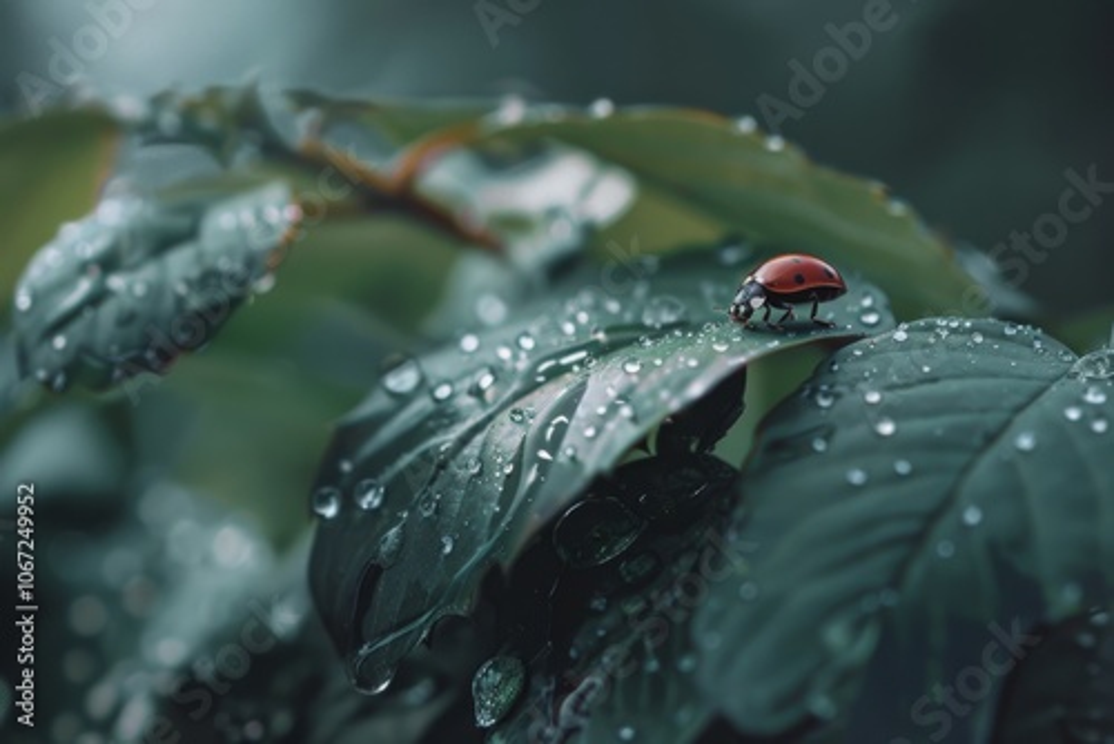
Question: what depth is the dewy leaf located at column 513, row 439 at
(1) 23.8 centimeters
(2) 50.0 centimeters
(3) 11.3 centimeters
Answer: 3

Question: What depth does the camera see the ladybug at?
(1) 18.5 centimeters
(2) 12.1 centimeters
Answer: 2

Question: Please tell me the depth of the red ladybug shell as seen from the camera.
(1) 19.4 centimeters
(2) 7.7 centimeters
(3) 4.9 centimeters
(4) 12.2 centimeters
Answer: 4

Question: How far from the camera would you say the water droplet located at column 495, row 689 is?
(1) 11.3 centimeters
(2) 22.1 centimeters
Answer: 1

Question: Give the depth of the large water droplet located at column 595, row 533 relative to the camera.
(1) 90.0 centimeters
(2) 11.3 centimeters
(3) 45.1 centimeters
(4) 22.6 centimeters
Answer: 2

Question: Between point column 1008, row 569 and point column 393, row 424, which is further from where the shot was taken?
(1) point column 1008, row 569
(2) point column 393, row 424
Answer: 2

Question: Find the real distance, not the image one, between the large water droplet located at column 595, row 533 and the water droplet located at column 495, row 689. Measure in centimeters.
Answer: 1.1 centimeters

